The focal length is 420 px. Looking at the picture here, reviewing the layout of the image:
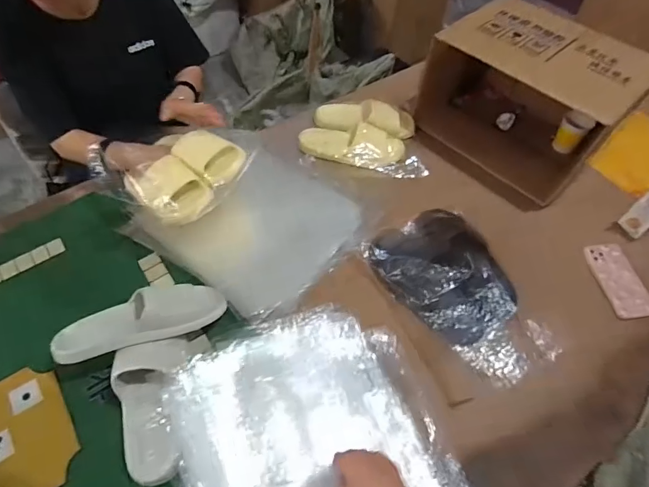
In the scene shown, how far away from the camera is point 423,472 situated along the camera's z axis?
2.002 ft

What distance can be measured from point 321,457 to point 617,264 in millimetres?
665

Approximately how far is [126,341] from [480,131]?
3.008 ft

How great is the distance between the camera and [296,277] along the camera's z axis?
0.78 meters

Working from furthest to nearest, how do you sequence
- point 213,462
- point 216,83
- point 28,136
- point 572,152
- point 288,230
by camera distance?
point 216,83
point 28,136
point 572,152
point 288,230
point 213,462

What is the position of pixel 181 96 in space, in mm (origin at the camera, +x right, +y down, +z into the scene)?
(-331, -342, 969)

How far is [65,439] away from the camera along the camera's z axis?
64.7 cm

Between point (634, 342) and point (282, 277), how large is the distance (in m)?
0.65

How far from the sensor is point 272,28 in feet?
5.96

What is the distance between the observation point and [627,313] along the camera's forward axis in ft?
2.56

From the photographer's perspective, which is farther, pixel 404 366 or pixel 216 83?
pixel 216 83

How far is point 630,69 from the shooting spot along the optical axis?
79.5 cm

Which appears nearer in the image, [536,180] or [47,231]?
[47,231]

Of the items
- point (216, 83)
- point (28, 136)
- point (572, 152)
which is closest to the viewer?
point (572, 152)

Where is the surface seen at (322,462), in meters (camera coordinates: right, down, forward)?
(-0.003, 0.321, 0.612)

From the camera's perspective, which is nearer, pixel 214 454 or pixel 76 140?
pixel 214 454

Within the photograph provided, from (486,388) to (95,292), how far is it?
0.78 m

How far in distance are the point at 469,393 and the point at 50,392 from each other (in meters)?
0.70

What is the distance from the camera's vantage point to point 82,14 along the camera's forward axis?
79.9 cm

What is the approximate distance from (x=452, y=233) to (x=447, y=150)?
0.29 meters

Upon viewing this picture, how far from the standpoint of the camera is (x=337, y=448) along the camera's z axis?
623 mm

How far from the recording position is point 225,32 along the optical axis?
2025mm

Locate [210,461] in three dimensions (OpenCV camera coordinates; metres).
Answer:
(-0.159, 0.305, 0.583)
